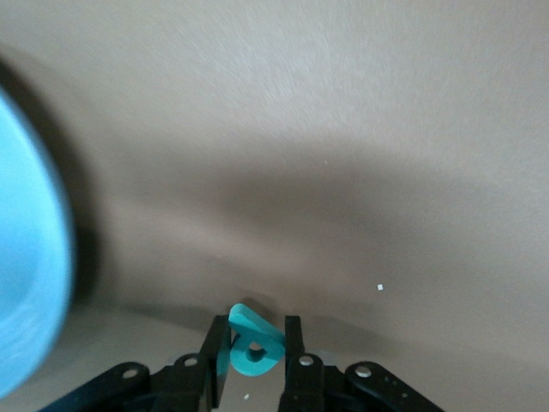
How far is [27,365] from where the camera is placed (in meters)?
0.155

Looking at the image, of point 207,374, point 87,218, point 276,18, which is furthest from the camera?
point 87,218

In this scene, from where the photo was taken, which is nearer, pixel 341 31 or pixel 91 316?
pixel 341 31

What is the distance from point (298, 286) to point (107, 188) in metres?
0.103

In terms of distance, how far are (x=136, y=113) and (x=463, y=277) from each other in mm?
172

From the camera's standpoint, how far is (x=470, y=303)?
0.540 ft

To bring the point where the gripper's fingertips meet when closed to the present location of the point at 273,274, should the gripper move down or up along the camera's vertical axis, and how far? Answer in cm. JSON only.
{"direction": "up", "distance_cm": 3.0}

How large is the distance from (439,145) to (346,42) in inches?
2.35

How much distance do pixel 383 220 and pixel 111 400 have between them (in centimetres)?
12.6

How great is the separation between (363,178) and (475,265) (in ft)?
0.231

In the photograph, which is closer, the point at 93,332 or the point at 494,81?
the point at 494,81

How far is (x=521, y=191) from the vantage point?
0.149m

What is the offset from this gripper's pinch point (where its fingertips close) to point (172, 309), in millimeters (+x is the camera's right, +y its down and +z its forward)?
(-44, -10, 8)

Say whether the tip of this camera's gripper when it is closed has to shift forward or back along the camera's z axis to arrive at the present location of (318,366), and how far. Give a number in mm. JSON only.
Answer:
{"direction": "back", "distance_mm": 50}

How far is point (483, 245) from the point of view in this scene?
0.156 meters

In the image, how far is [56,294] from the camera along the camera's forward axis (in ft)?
0.469

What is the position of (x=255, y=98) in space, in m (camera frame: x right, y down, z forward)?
(-0.010, -0.048, 0.144)

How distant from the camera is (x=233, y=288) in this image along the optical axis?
168mm

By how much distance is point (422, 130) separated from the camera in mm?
144

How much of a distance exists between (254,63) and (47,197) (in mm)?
101

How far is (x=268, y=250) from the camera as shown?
0.532 feet

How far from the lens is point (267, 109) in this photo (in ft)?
0.476

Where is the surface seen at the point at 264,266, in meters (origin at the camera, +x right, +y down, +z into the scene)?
(-0.006, 0.028, 0.164)

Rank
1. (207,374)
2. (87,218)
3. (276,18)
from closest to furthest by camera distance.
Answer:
1. (207,374)
2. (276,18)
3. (87,218)

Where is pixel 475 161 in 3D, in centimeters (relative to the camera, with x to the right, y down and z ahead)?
(8.8, -2.1, 14.7)

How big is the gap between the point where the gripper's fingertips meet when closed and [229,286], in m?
0.028

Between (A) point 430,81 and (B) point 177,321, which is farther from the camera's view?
(B) point 177,321
